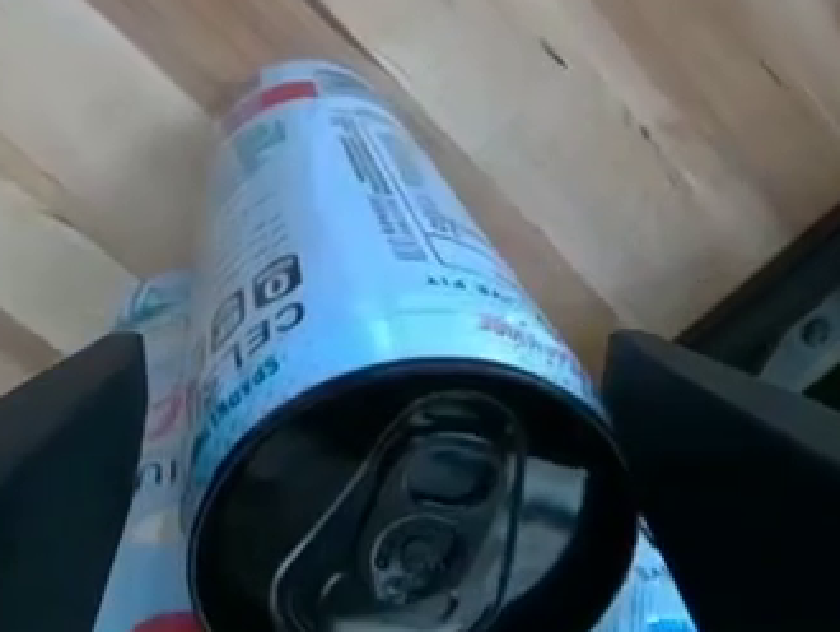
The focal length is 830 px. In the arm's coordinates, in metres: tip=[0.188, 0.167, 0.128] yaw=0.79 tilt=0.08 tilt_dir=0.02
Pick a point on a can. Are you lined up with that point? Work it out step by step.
Can: at (390, 388)
Where the gripper would land: (386, 362)
Gap right in the picture ≈ -0.003 m
Gap up in the picture ≈ 0.007 m, after correcting for the viewing angle (in raw pixels, the point is below the landing spot)
Picture right, in the arm's axes = (cos(yaw), sin(yaw)) = (cos(0.79), sin(0.79)) = (0.704, 0.710)
Picture up, in the arm's axes = (-sin(yaw), cos(yaw)) = (-0.710, 0.704)
Move = gap right * picture right + gap up * picture up = -0.003 * (0.704, 0.710) + 0.007 * (-0.710, 0.704) = (-0.007, 0.003) m
New position = tip + move = (0.188, 0.167) + (-0.007, 0.003) = (0.181, 0.170) m
Distance to move = sqrt((-0.007)^2 + 0.003^2) = 0.008 m
Lined up (within 0.02 m)? 0.008 < 0.02, so yes
